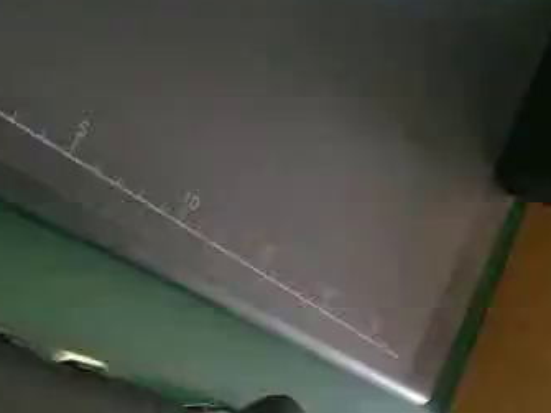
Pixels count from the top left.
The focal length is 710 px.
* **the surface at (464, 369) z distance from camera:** 534 millimeters
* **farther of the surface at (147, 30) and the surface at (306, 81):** the surface at (306, 81)
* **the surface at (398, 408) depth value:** 461 millimeters
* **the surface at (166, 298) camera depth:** 278 millimeters
